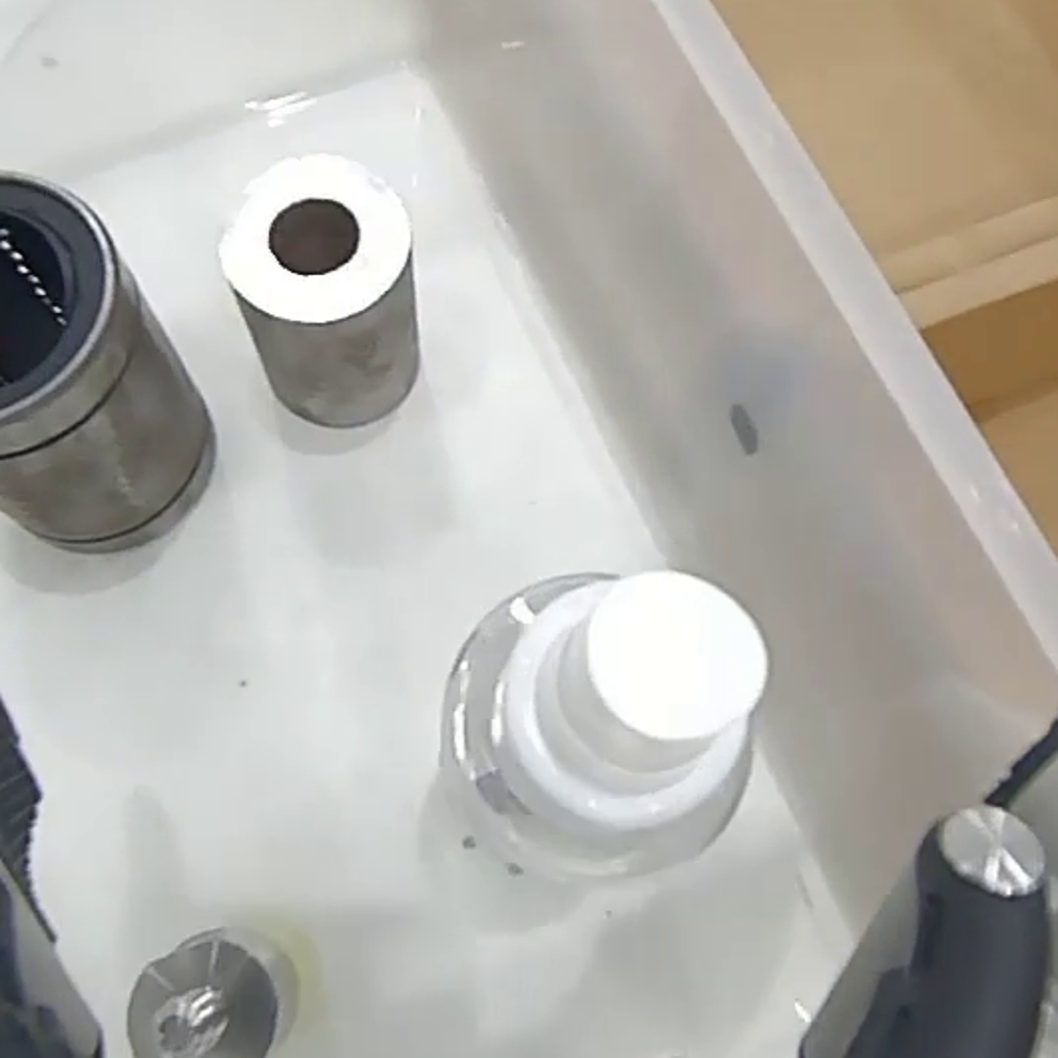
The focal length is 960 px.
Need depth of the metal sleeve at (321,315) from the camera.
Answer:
about 18.4 cm
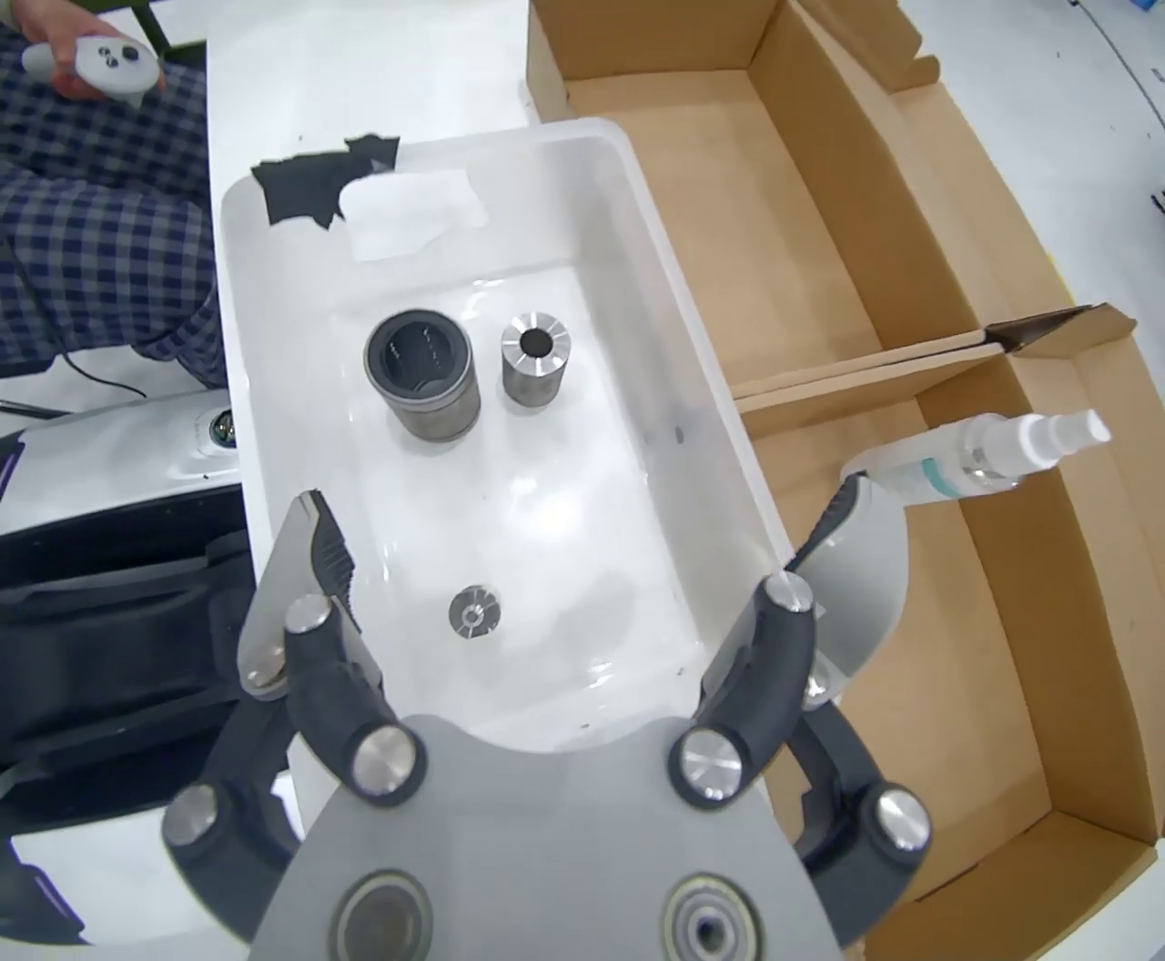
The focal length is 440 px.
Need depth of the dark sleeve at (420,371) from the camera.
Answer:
about 24.6 cm
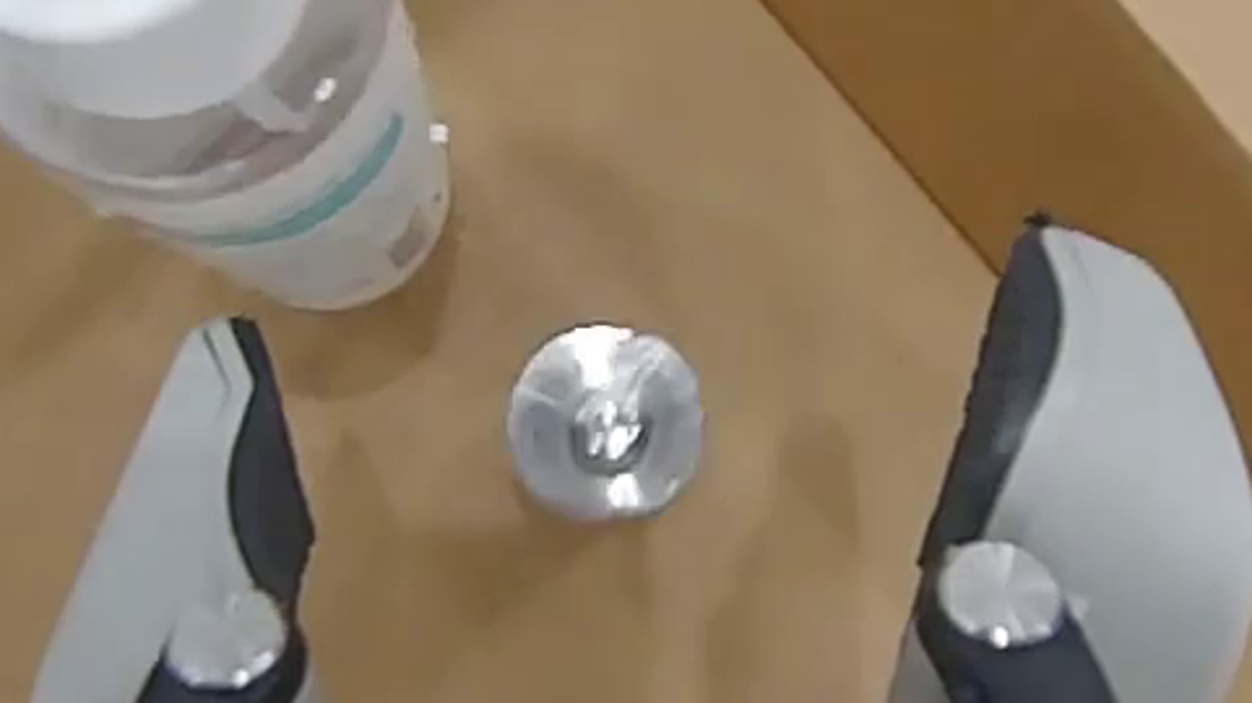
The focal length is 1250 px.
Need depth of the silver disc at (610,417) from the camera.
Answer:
about 19.7 cm
